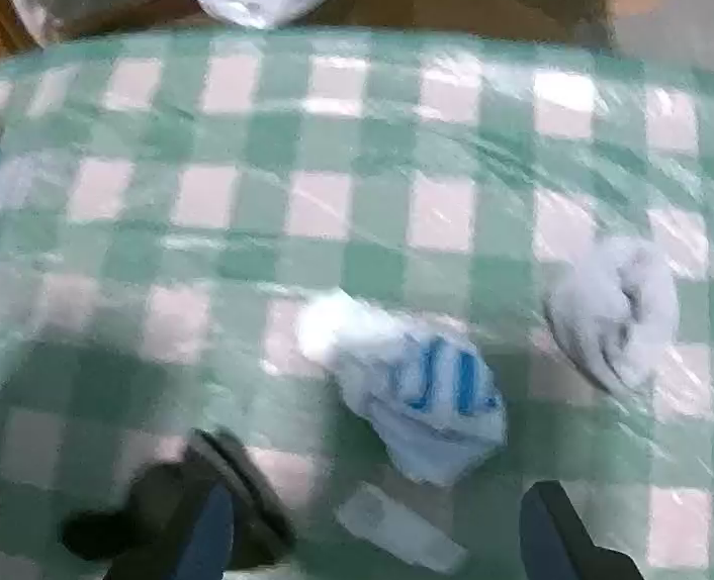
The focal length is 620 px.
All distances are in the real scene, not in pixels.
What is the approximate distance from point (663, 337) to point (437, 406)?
0.323 feet

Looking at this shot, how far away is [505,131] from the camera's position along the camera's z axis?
12.00 inches

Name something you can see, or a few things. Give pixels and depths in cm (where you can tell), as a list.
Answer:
- black sock (163, 498)
- small white sock (399, 530): 23.0 cm
- striped sock (425, 394): 22.3 cm

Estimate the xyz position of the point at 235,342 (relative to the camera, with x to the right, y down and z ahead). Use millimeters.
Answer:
(-56, 23, 282)

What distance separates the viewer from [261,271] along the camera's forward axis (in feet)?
0.97

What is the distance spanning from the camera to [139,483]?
245 millimetres

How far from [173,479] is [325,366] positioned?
0.272 ft

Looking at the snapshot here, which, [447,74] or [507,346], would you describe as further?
[447,74]

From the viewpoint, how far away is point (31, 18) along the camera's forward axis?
688 millimetres

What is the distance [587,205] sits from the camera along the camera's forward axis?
11.47 inches

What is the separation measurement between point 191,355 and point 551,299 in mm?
163

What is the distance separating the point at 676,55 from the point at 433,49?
682mm

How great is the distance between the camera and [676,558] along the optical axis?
0.22 m

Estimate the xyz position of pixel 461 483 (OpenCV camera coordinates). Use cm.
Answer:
(4.4, 8.1, 25.0)

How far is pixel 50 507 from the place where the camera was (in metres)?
0.25

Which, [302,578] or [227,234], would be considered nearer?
[302,578]

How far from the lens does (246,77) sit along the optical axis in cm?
32.8
